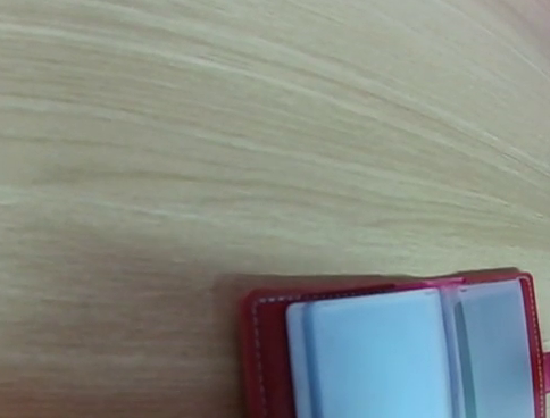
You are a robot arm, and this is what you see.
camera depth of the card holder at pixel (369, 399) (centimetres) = 13
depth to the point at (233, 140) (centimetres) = 14
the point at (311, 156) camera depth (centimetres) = 15
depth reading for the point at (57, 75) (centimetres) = 12
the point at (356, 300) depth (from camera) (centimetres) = 14
